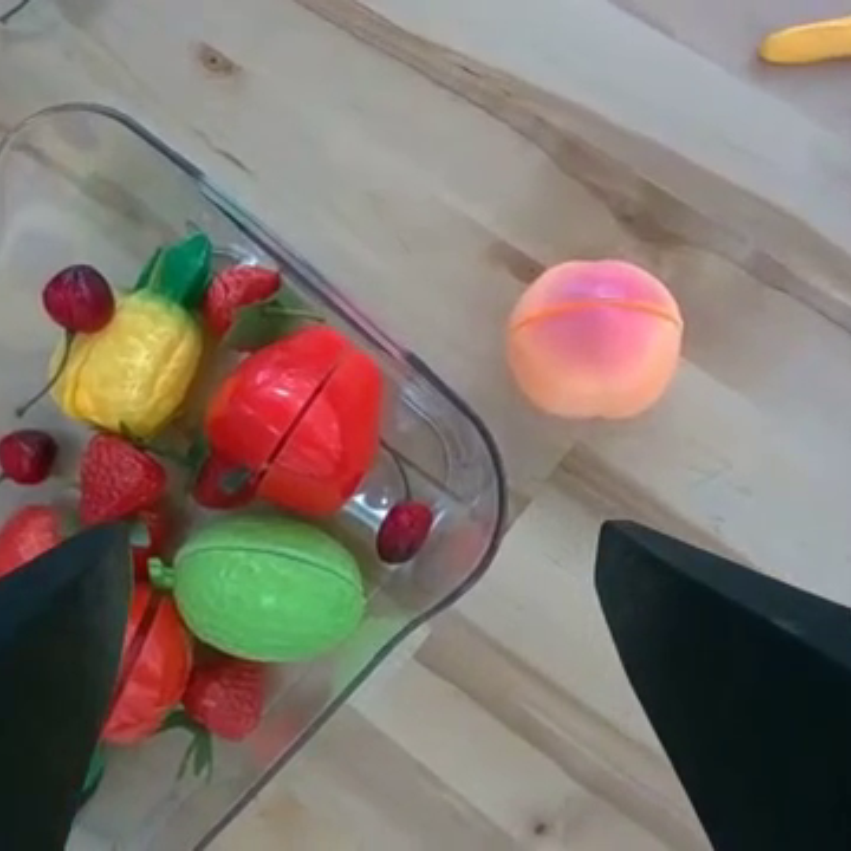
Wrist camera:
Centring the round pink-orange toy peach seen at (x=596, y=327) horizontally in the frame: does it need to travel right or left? left
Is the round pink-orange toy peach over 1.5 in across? yes
